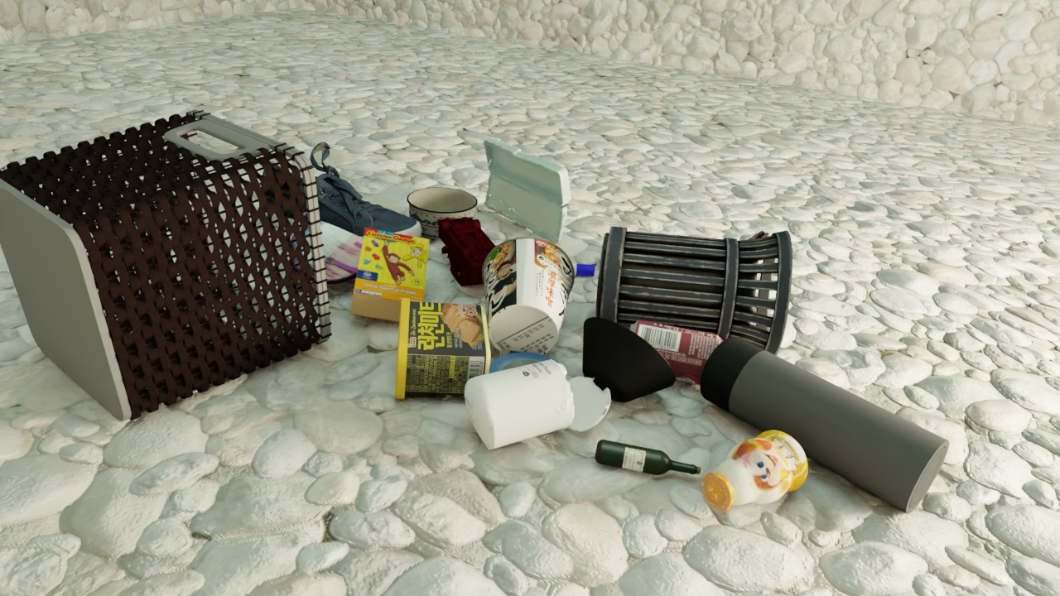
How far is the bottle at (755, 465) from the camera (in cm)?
73.6
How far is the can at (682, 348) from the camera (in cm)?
92.3
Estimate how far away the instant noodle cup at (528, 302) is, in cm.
96.5
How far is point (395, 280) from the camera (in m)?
1.00
